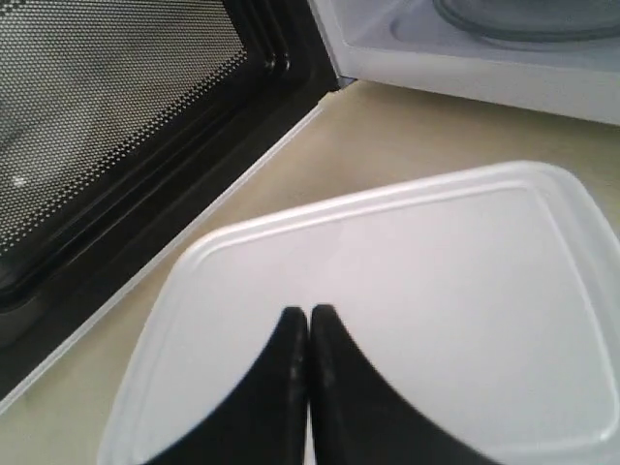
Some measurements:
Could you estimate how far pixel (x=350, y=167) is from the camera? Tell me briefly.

Pixel (x=350, y=167) has a depth from the camera of 361 mm.

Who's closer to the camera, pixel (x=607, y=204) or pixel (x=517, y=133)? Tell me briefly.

Between pixel (x=607, y=204) and pixel (x=517, y=133), the one that comes first in depth is pixel (x=607, y=204).

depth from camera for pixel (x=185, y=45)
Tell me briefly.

Looking through the camera, pixel (x=185, y=45) is about 330 mm away.

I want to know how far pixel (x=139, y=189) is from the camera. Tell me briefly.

Pixel (x=139, y=189) sits 322 mm from the camera.

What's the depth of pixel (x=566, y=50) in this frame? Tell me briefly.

From the lens, pixel (x=566, y=50) is about 267 mm away.

